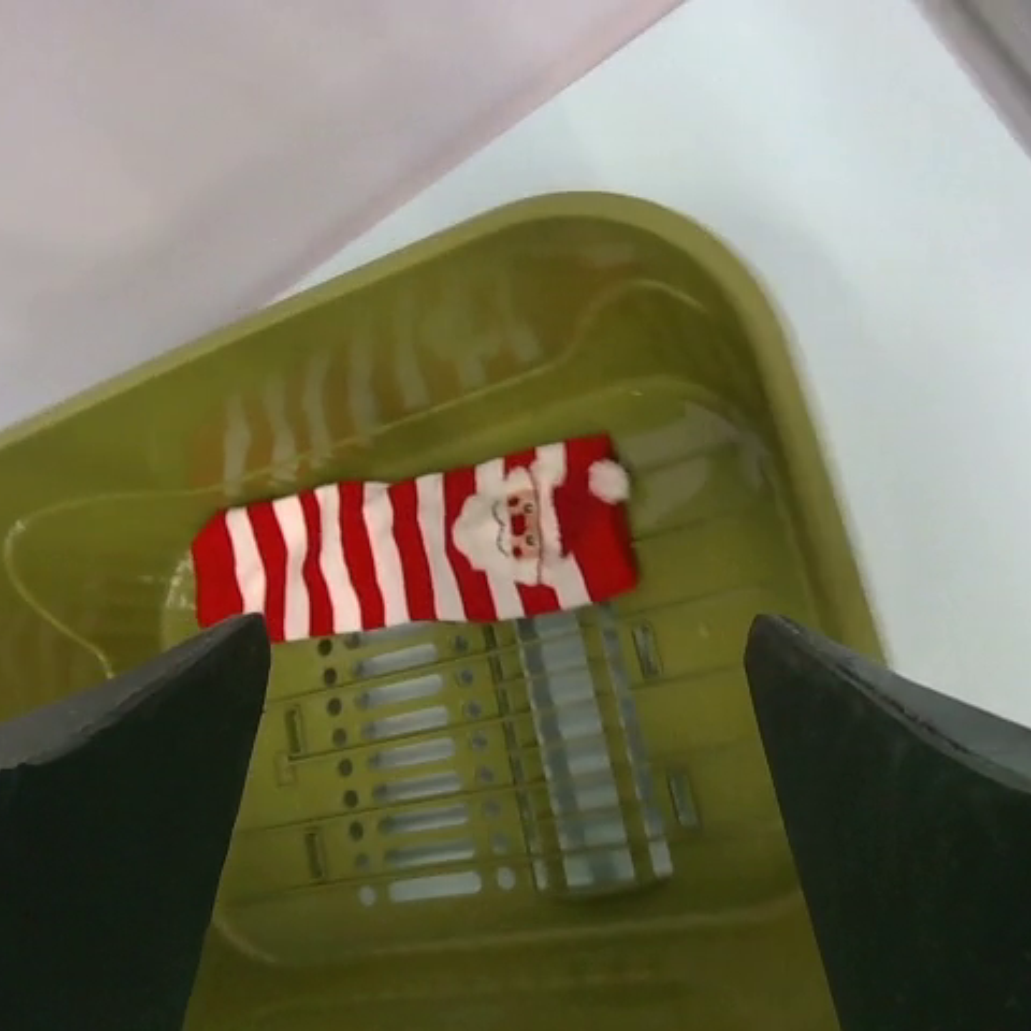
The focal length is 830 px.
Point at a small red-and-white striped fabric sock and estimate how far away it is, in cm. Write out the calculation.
Pixel: (411, 550)
Opposite edges: (400, 481), (426, 621)
Apparent span = √((426 − 400)² + (621 − 481)²) = 142 px
True span ≈ 6.6 cm
Distance = focal length × true span ÷ apparent span = 830 × 6.6 ÷ 142 = 38.6 cm
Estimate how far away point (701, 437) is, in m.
0.35
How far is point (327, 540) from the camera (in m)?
0.40
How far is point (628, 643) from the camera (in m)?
0.35
